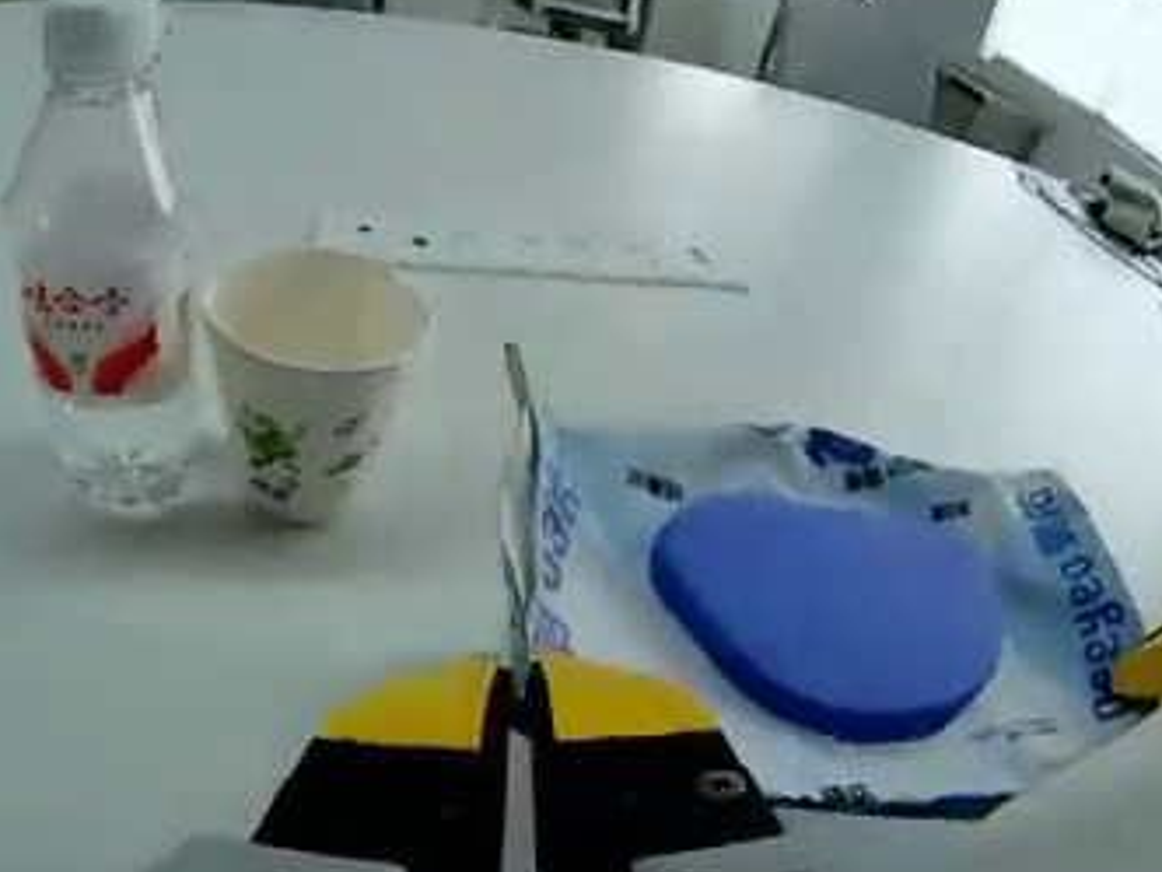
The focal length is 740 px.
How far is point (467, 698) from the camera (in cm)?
9.5
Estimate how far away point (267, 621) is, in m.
0.222
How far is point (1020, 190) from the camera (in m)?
1.078
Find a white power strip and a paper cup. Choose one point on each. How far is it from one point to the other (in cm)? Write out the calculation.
White power strip: at (610, 257), depth: about 47.0 cm
Paper cup: at (313, 327), depth: about 26.1 cm
Difference in the image plane: about 14.2 cm
Depth difference = 47.0 - 26.1 = 20.9 cm
Straight-line distance = sqrt(difference in the image plane^2 + depth difference^2) = sqrt(14.2^2 + 20.9^2) = 25.3 cm
